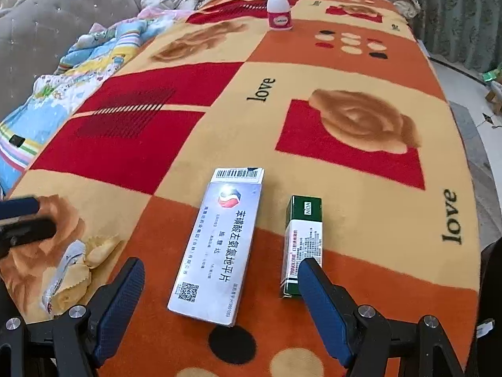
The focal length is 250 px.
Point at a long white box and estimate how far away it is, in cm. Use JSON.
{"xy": [216, 250], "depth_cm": 16.9}
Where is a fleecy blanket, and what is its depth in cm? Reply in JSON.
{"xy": [354, 83], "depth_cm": 26.5}
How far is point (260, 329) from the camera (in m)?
0.148
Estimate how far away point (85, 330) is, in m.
0.068
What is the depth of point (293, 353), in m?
0.133
